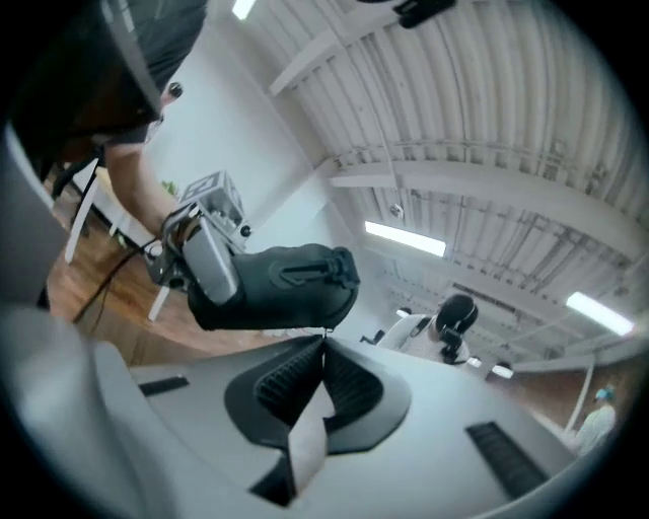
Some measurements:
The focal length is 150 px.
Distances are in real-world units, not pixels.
distance the spot at pixel x=399, y=270 to the spot at pixel x=437, y=214: 2.5m
closer: the spot at pixel x=403, y=308 or the spot at pixel x=427, y=219: the spot at pixel x=427, y=219
the spot at pixel x=437, y=214 depth (from camera): 1.9m
the spot at pixel x=414, y=292 depth (from camera): 4.1m
the spot at pixel x=384, y=258 camera range: 4.2m
